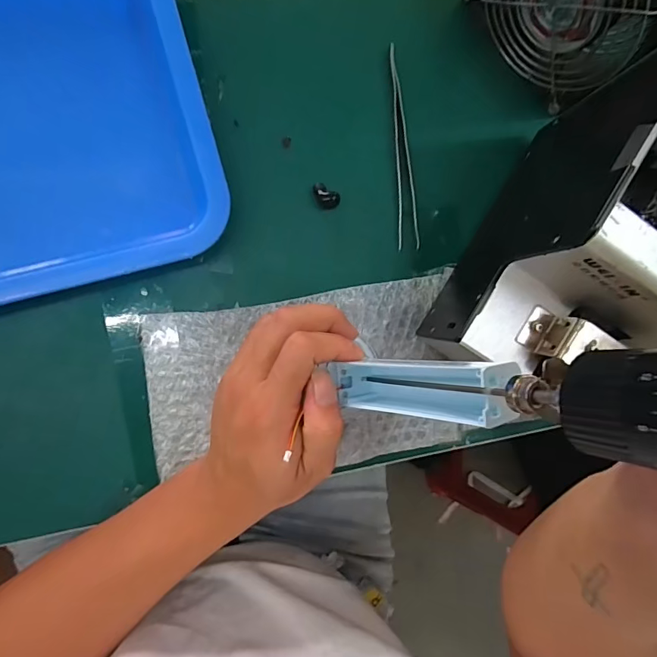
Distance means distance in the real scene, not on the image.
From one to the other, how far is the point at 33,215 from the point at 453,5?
38.7 cm

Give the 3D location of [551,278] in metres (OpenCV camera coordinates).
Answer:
(0.132, -0.029, 0.263)

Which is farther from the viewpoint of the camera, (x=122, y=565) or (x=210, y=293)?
(x=210, y=293)

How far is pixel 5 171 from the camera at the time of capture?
378 mm

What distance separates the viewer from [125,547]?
26.6cm

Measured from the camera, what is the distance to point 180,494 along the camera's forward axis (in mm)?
272

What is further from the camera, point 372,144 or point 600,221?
point 372,144

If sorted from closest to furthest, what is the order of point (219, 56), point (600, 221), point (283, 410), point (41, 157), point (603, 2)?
point (600, 221), point (283, 410), point (603, 2), point (219, 56), point (41, 157)

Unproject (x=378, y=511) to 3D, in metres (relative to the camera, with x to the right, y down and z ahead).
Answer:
(0.057, 0.207, 0.504)

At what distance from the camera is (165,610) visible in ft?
1.028

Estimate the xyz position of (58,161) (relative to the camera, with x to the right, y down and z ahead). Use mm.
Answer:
(-235, -145, 388)

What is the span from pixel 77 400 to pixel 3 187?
0.703 feet

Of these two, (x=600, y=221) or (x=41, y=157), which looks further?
(x=41, y=157)

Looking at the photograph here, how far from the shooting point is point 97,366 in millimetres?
300

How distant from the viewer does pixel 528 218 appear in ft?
1.022

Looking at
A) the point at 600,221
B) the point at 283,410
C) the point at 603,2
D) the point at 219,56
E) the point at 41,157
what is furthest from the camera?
the point at 41,157

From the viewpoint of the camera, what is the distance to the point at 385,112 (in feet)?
1.094

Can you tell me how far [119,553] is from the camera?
265 millimetres

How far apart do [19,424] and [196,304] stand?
14.1 cm

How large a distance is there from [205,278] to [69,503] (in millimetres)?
177

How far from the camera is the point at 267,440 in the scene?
23.4 cm

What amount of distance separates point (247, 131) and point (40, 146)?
20.0 centimetres

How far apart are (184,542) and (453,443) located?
0.198 meters
